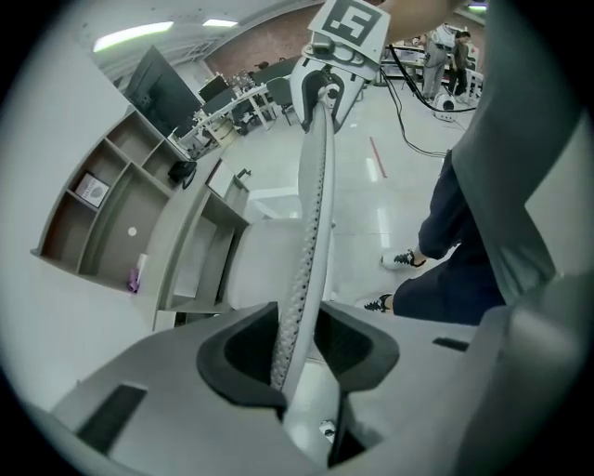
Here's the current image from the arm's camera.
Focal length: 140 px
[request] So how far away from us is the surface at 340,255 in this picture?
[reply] 97.4 cm
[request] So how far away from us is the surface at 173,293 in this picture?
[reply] 47.9 cm
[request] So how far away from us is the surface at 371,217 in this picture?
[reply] 100.2 cm
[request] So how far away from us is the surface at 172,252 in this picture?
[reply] 46.1 cm
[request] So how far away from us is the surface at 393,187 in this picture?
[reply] 102.3 cm
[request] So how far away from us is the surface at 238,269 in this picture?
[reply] 65.1 cm
